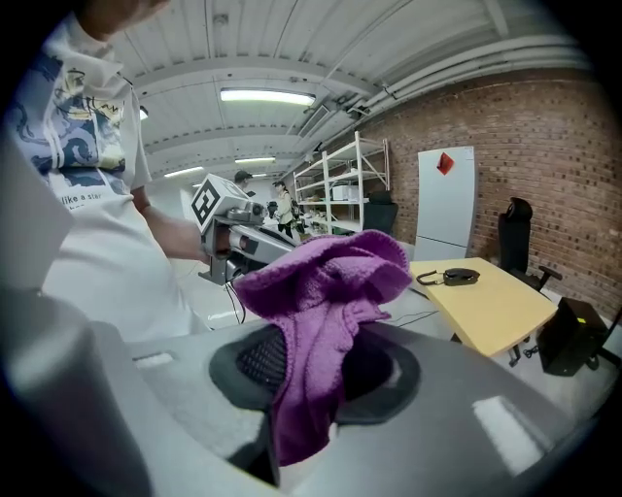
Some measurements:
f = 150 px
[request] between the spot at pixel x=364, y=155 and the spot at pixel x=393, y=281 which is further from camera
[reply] the spot at pixel x=364, y=155
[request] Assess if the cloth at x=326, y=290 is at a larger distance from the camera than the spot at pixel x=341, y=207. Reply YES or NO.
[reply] NO
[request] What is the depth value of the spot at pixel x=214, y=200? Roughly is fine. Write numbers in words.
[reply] seven inches
